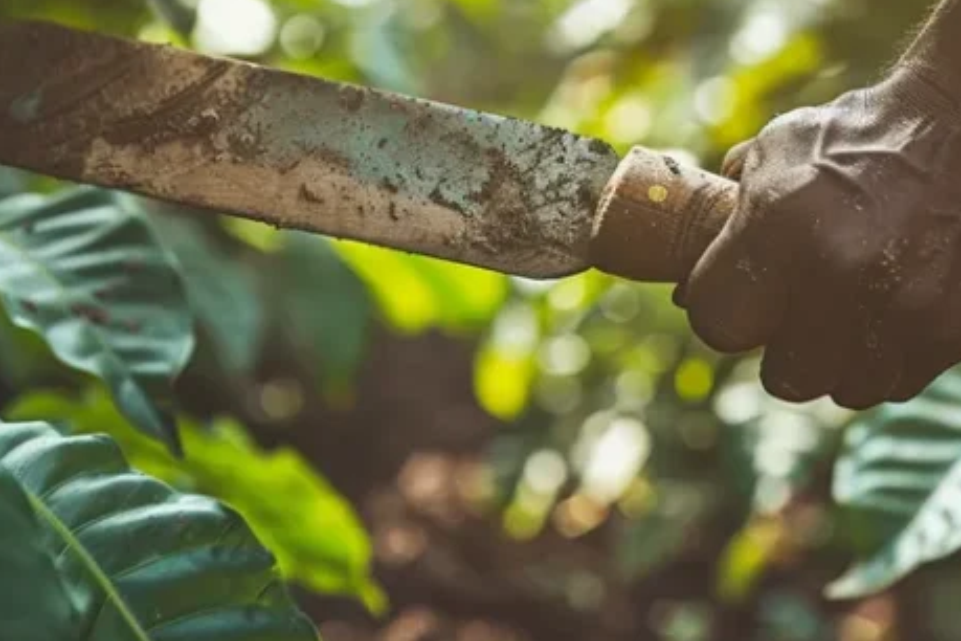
Q1. Is it the green leaf seen at (x=243, y=487) or the machete that's farther from the camera?
A1. I'd go with the green leaf.

